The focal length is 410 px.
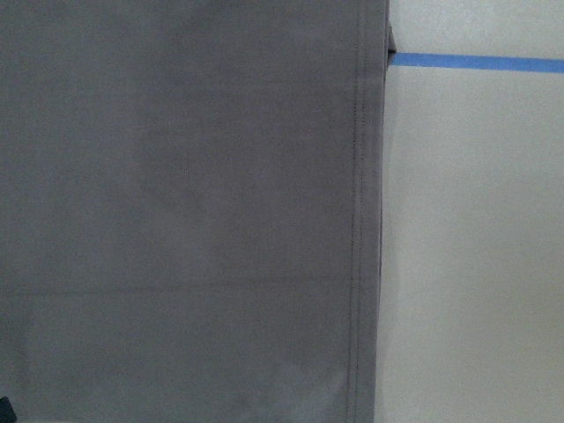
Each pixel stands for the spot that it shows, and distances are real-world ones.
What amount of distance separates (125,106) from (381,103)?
0.202 meters

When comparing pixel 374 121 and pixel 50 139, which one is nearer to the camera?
pixel 374 121

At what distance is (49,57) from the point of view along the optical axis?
338 millimetres

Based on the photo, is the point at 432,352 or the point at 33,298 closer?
the point at 432,352

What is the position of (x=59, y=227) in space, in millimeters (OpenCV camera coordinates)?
(-184, 14, 335)

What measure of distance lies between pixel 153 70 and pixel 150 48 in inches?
0.75

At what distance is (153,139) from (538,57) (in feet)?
0.978

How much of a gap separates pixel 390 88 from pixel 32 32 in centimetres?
30.1

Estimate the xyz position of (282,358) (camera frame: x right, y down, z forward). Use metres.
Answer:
(-0.001, 0.114, 0.314)

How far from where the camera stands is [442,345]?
0.306 m

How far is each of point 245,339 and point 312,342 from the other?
0.052m

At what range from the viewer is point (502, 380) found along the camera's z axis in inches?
11.82

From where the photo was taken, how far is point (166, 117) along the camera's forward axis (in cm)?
32.4

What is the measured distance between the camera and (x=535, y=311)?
298mm

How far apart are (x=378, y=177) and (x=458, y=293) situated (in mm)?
105

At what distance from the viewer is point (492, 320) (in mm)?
302

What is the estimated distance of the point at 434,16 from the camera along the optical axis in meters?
0.309

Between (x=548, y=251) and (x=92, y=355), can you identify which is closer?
(x=548, y=251)

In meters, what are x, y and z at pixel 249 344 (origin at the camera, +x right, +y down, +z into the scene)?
(-0.026, 0.104, 0.316)

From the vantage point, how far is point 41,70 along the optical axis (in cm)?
33.9

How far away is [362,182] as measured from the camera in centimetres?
31.2
